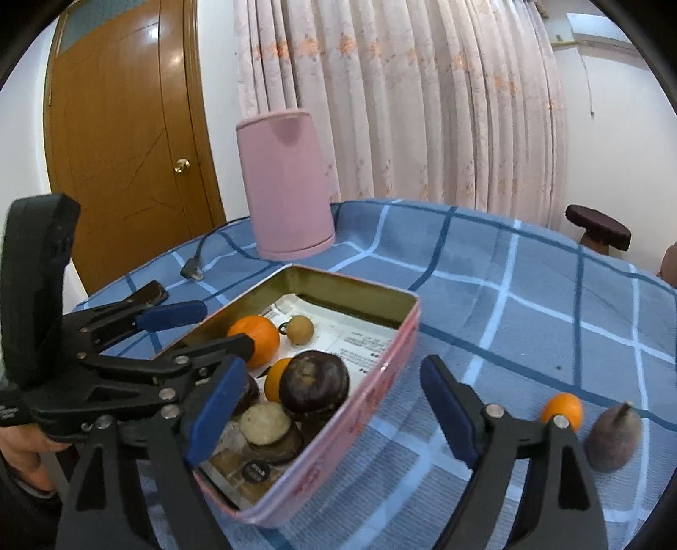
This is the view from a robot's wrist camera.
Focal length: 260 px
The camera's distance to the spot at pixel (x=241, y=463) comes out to 14 cm.
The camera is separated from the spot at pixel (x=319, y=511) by 11 cm.
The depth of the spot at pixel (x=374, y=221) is 41 cm.
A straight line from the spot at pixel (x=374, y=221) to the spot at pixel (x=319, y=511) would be 39 cm long.
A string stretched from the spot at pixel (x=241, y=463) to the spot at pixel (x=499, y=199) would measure 179 cm.
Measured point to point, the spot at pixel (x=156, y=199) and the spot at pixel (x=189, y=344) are 99 cm apart.
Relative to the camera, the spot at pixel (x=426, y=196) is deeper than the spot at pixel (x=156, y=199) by 32 cm.
